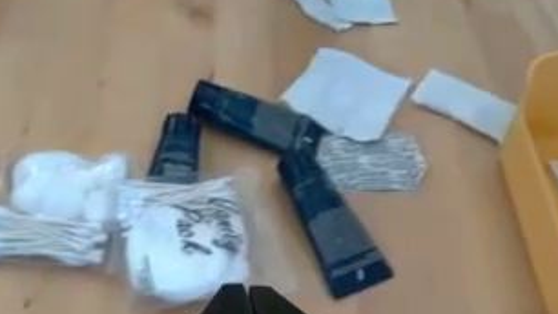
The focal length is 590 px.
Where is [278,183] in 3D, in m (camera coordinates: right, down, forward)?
(-0.002, 0.019, 0.429)

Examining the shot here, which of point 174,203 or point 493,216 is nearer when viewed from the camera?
point 174,203

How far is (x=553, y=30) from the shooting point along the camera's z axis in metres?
0.600

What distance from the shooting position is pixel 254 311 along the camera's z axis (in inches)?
3.60

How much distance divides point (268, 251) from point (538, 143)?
235 mm

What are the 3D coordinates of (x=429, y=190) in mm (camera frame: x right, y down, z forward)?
(107, 25, 448)

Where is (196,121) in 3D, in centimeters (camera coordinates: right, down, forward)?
(-6.1, -2.5, 42.8)

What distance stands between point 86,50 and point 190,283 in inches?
9.91

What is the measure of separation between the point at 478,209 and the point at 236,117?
185 mm

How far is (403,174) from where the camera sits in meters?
0.453

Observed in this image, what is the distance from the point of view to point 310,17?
0.563m

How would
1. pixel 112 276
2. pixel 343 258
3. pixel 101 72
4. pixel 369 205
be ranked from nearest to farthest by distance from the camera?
pixel 112 276 → pixel 343 258 → pixel 369 205 → pixel 101 72

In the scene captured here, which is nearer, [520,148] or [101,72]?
[520,148]

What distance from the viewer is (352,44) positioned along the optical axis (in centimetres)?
54.5

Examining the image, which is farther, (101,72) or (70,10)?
(70,10)

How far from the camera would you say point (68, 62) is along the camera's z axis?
0.481 m

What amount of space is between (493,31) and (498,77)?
0.064 metres

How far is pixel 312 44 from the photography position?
0.538 meters

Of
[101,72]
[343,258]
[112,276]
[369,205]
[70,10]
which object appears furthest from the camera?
[70,10]

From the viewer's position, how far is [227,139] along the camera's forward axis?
1.474ft

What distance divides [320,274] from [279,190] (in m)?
0.070

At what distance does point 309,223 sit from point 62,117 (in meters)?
0.204

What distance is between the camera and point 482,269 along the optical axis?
0.410m
